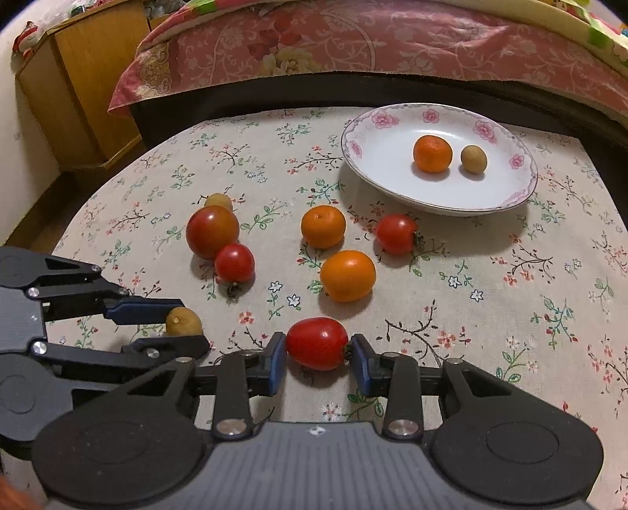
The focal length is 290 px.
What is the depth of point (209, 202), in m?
0.234
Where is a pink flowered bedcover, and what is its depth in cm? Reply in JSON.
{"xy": [353, 39], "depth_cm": 27.9}
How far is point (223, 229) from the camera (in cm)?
20.3
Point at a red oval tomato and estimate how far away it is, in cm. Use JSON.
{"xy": [317, 344], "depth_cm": 13.5}
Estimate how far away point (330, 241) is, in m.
0.206
